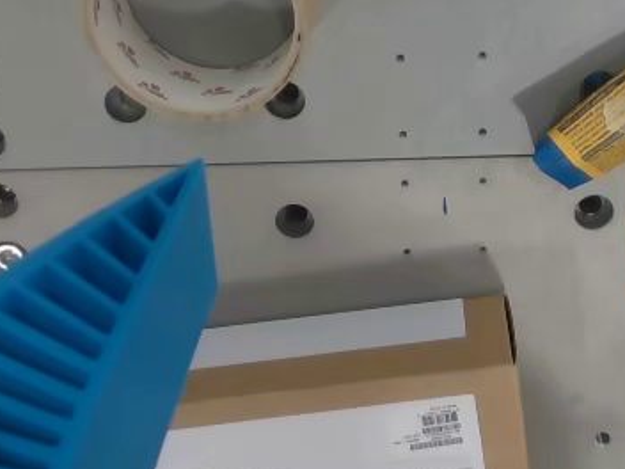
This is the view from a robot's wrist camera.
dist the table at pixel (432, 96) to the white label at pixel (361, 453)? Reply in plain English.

About 16.4 cm.

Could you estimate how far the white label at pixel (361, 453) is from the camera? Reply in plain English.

Roughly 49.0 cm.

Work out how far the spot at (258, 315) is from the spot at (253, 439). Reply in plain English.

Around 6.8 cm, point to point.

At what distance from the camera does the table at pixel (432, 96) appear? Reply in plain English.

Its depth is about 47.3 cm.

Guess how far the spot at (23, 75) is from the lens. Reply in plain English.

Somewhere near 48.4 cm.

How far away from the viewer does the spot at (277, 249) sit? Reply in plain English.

Roughly 51.7 cm from the viewpoint.

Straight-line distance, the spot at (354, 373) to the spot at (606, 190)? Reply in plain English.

Roughly 14.4 cm.

